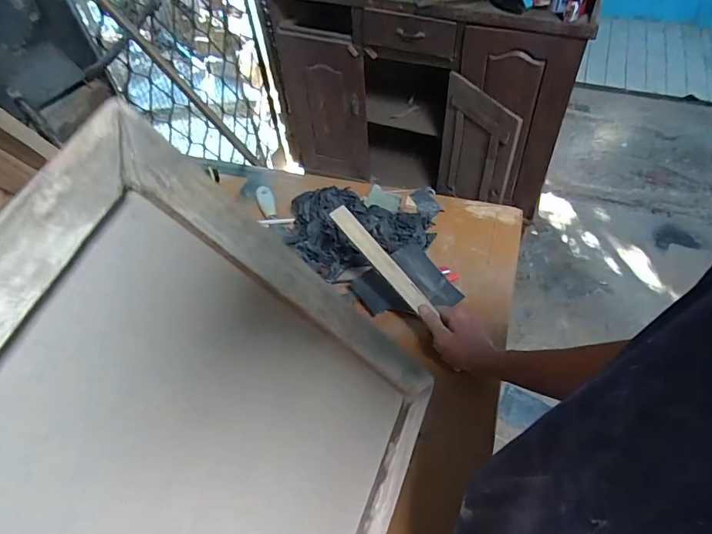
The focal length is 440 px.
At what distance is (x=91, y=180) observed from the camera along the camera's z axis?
0.18m

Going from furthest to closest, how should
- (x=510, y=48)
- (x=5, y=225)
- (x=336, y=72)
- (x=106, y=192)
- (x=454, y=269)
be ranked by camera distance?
(x=336, y=72)
(x=510, y=48)
(x=454, y=269)
(x=106, y=192)
(x=5, y=225)

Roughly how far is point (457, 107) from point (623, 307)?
93.7 cm

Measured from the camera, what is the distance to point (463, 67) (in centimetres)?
132.2

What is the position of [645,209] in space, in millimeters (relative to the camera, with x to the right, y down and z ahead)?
(1294, -257, 1884)

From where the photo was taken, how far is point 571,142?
214.6cm

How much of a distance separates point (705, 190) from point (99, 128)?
7.966 feet

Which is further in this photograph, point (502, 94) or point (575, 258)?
point (575, 258)

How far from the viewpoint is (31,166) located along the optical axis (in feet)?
2.72

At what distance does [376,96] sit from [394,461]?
57.10 inches

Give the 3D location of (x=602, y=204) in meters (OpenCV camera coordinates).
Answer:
(1.115, -0.281, 1.922)

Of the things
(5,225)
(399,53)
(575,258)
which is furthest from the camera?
(575,258)

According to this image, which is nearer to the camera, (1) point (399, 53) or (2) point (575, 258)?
(1) point (399, 53)

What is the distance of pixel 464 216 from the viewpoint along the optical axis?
0.83 m

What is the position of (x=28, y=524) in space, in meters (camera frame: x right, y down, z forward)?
(-0.124, 0.098, 0.178)

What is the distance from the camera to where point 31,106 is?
0.94 m

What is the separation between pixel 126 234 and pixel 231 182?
780 millimetres

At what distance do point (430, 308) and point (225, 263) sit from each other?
17.40 inches

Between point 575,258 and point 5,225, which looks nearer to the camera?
point 5,225

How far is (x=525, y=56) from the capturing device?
1201mm

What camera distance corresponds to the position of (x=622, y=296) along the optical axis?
5.174 feet

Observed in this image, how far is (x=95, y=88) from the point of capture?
1.05 metres
